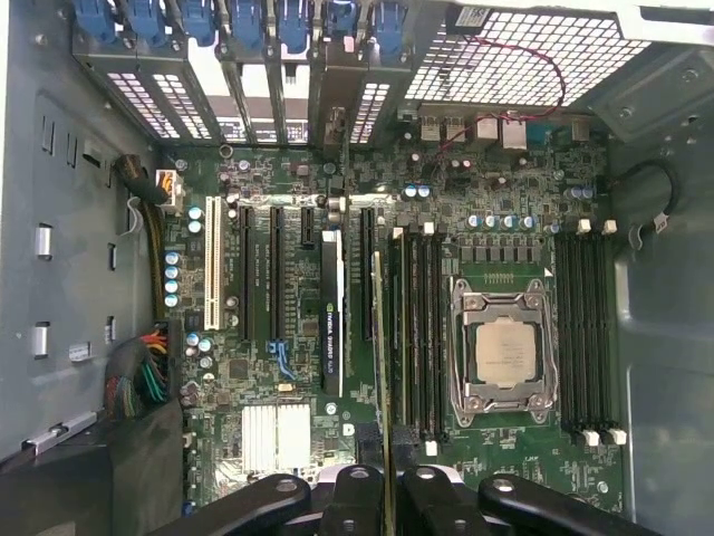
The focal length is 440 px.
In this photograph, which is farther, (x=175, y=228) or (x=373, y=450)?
(x=175, y=228)

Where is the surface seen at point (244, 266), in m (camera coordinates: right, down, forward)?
(-0.072, -0.005, 0.290)

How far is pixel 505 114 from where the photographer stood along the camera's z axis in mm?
293

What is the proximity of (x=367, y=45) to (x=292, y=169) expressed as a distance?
11.9 cm

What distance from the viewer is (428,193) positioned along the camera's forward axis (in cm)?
30.4

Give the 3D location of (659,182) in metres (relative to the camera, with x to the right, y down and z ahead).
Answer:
(0.198, -0.060, 0.284)

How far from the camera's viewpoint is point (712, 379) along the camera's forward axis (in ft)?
0.82

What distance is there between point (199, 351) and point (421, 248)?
163 millimetres

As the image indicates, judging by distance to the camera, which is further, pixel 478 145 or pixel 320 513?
pixel 478 145

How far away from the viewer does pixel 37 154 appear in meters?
0.17

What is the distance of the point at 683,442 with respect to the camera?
0.882ft

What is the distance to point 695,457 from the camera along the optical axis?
10.25 inches

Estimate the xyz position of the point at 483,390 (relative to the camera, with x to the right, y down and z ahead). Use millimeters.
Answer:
(88, 80, 303)

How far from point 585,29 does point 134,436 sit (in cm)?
28.0

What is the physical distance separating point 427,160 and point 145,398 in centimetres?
23.8

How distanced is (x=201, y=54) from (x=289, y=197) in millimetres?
120

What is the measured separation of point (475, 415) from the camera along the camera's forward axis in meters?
0.31

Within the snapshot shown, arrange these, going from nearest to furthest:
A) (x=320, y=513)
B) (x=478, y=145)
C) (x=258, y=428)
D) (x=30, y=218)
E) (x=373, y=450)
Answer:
(x=320, y=513)
(x=373, y=450)
(x=30, y=218)
(x=258, y=428)
(x=478, y=145)

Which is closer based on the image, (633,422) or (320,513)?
(320,513)

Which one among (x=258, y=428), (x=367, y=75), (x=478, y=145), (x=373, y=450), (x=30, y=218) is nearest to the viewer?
(x=373, y=450)

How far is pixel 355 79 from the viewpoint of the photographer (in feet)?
0.69

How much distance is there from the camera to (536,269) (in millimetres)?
319

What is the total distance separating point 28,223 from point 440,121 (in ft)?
0.80
